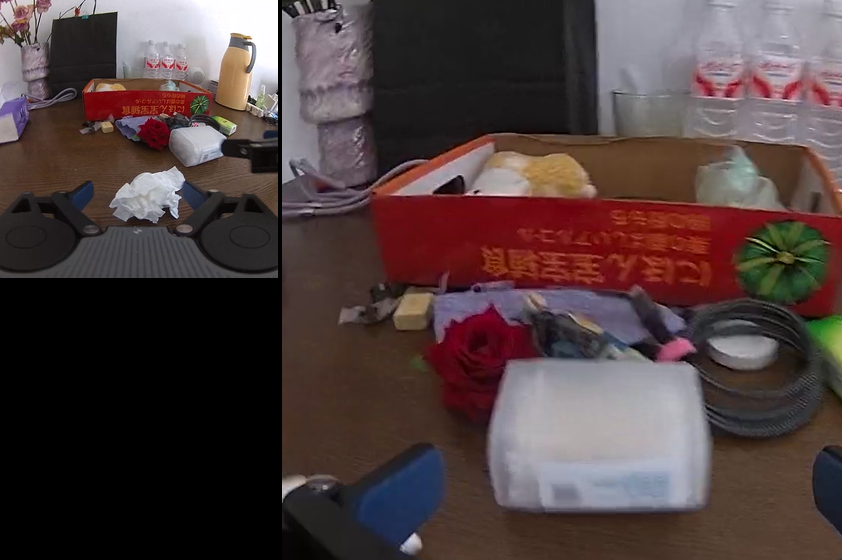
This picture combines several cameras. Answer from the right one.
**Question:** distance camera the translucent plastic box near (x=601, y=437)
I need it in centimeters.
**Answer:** 21.4 cm

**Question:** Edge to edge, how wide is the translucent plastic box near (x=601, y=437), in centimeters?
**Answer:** 8.8 cm

